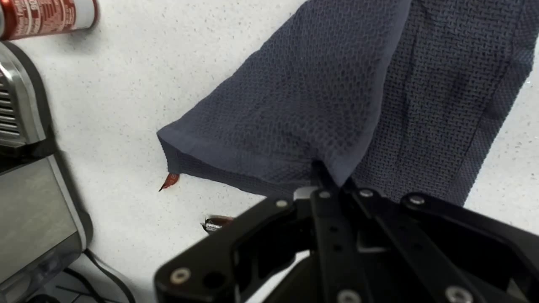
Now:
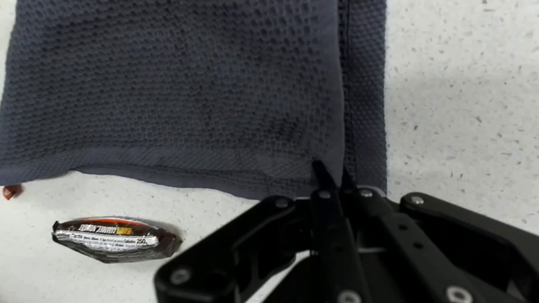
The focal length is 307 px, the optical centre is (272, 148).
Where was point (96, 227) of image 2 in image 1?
hidden
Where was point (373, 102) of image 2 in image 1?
[459, 203]
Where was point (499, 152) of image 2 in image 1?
hidden
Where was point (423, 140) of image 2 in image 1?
hidden
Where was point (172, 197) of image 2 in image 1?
hidden
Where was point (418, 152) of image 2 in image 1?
hidden
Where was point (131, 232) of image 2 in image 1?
hidden
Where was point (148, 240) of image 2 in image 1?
hidden
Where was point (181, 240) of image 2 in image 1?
hidden
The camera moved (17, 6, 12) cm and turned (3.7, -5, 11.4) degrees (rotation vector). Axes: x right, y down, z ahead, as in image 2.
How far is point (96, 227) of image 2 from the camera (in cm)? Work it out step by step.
In image 1: hidden, so can't triangulate
Depth by eye ≈ 27.0 cm
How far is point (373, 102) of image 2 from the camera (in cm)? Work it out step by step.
In image 1: (459, 203)
Lens distortion: small
With the camera's turn undone = (459, 203) rotated by (-3.7, 5, -11.4) degrees = (510, 184)
Shift in x = 510 − 373 = 137 px
Pixels from centre = 510 − 272 = 238 px
Depth = (focal length × move right − pixels from centre × move ahead) ÷ shift = (307 × 17 − 238 × 12) ÷ 137 = (5219 − 2856) ÷ 137 = 2363 ÷ 137 = 17.2 cm
